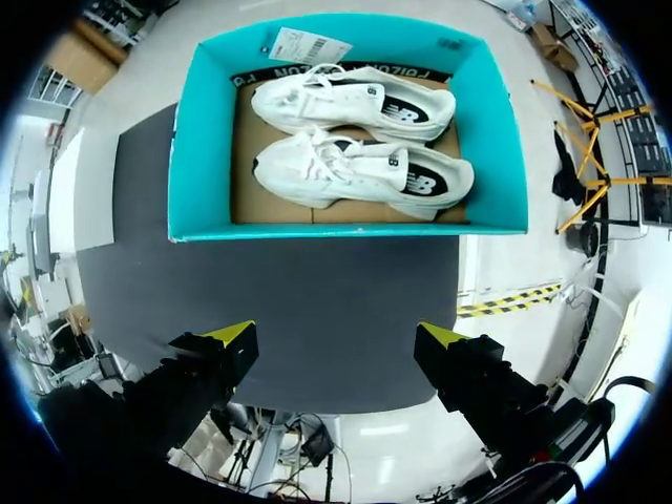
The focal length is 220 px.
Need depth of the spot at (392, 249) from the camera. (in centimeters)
Its depth is about 34.5 cm.
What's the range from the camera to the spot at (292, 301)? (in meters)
I'd say 0.361 m.
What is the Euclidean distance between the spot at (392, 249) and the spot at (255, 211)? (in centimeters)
That's roughly 22.5 cm.
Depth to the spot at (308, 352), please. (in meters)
Estimated at 0.373 m.
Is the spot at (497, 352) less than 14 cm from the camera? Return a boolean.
True
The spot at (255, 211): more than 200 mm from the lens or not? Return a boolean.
True
